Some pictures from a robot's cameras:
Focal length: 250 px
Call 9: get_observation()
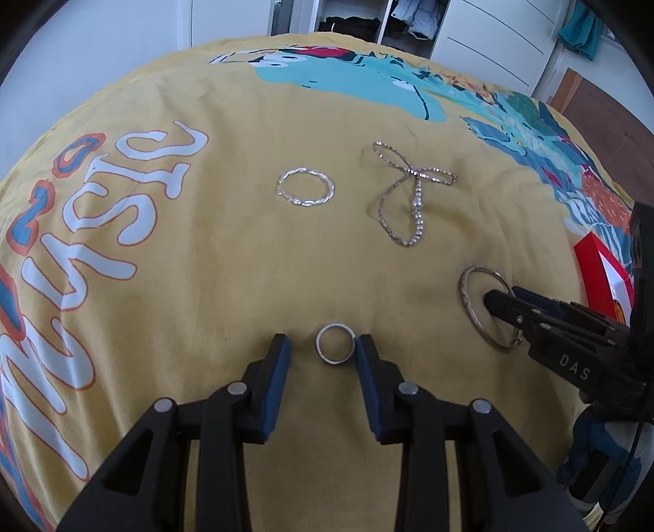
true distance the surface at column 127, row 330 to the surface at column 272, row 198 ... 116 millimeters
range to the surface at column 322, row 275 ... 132 millimeters
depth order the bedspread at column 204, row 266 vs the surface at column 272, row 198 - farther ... the surface at column 272, row 198
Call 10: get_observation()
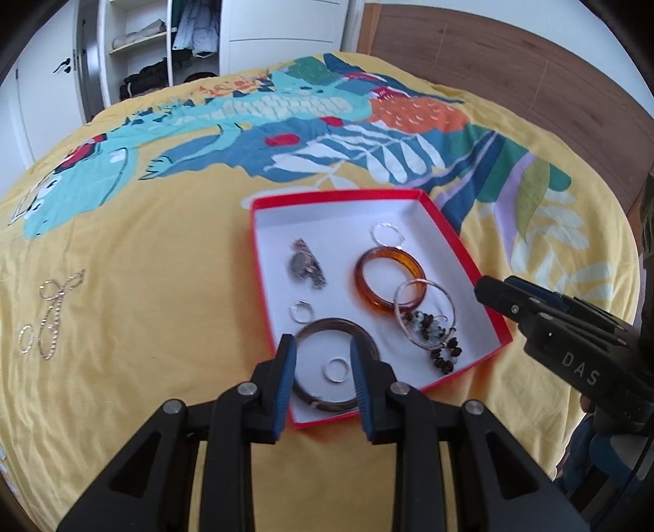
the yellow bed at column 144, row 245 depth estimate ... 227 millimeters
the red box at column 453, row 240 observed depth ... 247 millimeters
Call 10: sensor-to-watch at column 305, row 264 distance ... 235 millimeters
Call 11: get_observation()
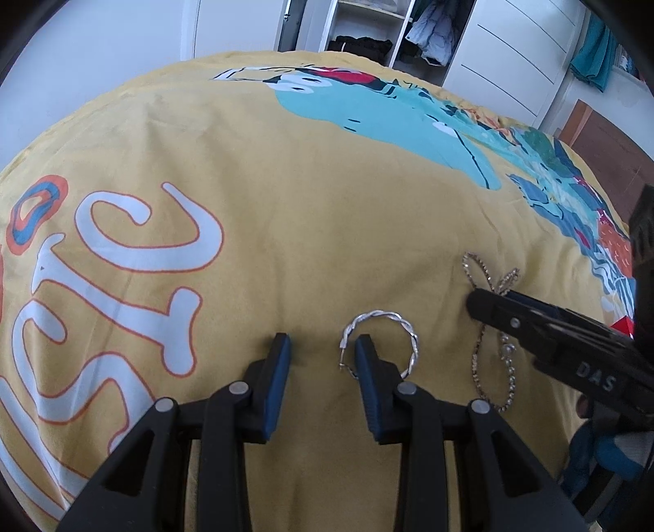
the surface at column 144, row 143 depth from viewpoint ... 143 millimeters
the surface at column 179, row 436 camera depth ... 56 millimeters
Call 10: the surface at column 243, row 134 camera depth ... 389 millimeters
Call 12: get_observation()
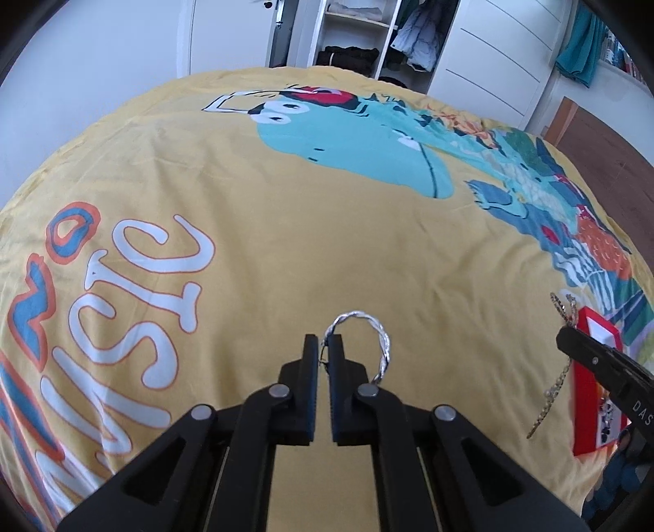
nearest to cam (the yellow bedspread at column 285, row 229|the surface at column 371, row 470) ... the surface at column 371, row 470
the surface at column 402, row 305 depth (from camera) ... 194 millimeters
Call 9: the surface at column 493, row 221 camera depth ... 185 millimeters
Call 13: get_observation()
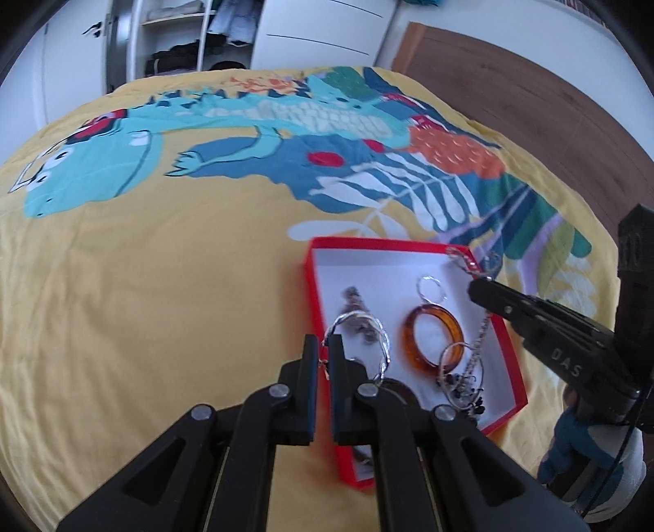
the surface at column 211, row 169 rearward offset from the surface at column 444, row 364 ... 92 millimeters
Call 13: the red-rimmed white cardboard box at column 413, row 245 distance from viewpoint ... 255 millimeters
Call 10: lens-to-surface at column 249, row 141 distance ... 374 millimeters
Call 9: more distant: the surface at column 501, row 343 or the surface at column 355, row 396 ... the surface at column 501, row 343
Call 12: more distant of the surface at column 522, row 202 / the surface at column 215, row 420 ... the surface at column 522, row 202
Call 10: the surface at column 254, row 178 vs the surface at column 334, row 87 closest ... the surface at column 254, row 178
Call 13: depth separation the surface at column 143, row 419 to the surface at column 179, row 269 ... 79 millimeters
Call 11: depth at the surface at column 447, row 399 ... 96 millimeters
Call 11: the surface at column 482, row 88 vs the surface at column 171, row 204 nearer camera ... the surface at column 171, row 204
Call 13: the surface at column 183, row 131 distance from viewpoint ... 356 millimeters
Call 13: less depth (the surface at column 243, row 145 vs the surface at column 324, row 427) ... the surface at column 324, row 427
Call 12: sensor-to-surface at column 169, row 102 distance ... 395 millimeters
